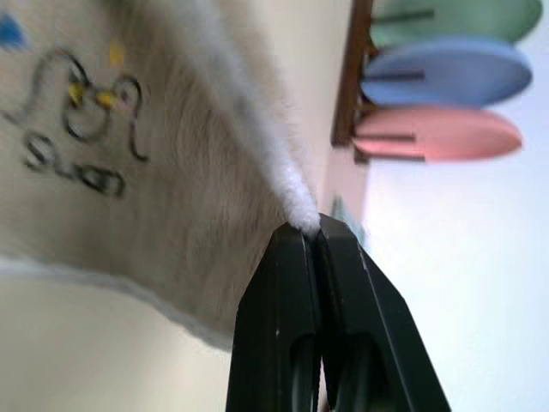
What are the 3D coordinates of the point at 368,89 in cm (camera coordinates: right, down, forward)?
(14.1, -16.8, 48.4)

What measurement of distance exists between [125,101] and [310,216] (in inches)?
3.26

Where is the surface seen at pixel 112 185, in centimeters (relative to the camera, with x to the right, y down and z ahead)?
(-5.7, -0.7, 12.2)

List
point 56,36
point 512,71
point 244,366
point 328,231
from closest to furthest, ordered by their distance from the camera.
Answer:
point 244,366 < point 328,231 < point 56,36 < point 512,71

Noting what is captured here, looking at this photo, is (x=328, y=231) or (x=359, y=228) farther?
(x=359, y=228)

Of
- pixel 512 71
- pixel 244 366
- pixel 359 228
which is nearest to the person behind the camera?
pixel 244 366

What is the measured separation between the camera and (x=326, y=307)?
65mm

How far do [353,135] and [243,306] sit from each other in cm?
42.8

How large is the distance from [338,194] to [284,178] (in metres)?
0.398

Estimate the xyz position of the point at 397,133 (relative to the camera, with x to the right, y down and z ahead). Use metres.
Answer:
(0.173, -0.099, 0.457)

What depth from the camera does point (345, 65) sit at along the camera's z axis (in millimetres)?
443

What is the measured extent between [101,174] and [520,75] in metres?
0.510

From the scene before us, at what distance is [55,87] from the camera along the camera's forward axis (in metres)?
0.108

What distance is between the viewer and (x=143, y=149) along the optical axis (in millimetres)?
122

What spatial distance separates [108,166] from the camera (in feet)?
0.396

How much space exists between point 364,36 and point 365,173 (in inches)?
8.85

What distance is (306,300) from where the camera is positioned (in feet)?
0.204

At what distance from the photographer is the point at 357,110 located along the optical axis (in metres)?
0.455

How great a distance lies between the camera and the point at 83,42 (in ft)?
0.363

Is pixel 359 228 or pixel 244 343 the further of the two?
pixel 359 228

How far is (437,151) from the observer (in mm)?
494

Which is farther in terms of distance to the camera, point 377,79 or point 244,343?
point 377,79
